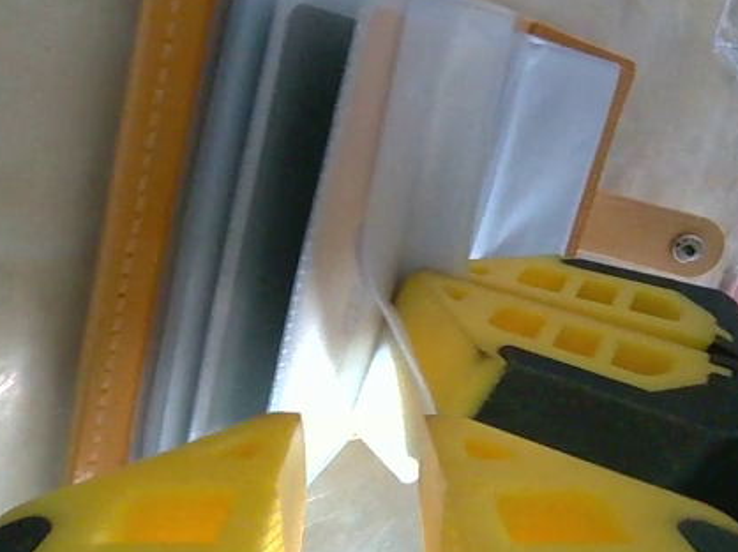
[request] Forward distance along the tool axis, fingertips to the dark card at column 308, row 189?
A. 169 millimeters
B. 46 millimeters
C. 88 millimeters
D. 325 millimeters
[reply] B. 46 millimeters
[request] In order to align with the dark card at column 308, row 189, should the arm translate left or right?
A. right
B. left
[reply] B. left
